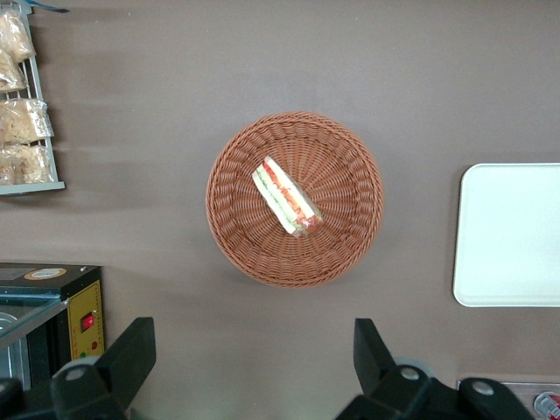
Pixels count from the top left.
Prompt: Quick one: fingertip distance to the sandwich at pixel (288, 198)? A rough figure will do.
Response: Looks like 36 cm.

